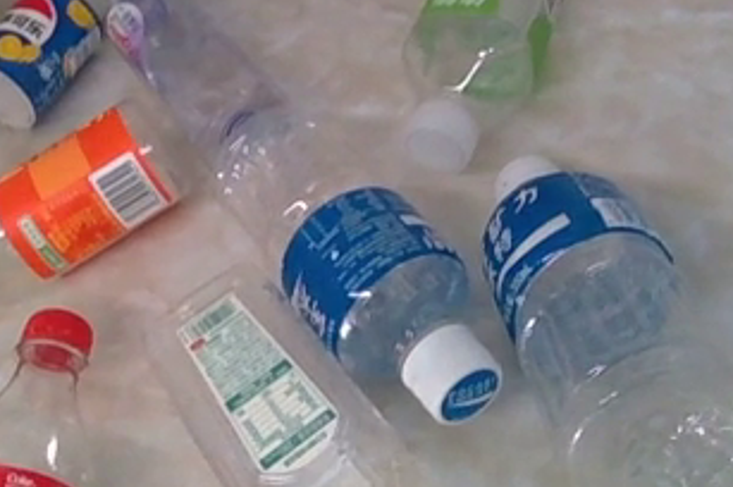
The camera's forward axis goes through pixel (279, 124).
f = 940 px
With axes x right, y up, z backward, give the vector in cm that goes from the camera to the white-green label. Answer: 0.8, -9.7, -31.5
